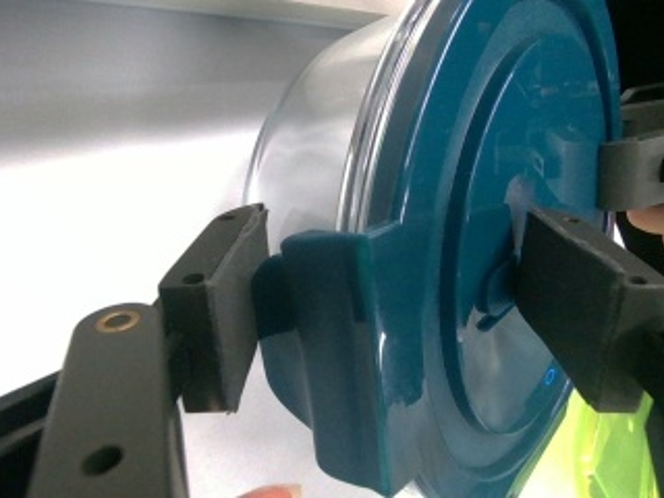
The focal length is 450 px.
In this image, the depth of the point at (613, 173) is roughly 6.3 in.
The picture puts the point at (23, 291) at a depth of 4.4 in.
In this image, the depth of the point at (428, 295) is roughly 3.5 in.
In this image, the depth of the point at (127, 171) is roughly 5.3 in.
The range from the camera to the point at (137, 171) is 5.4 in.
Between the point at (218, 461) and the point at (370, 175), the greater distance from the camera belongs to the point at (218, 461).
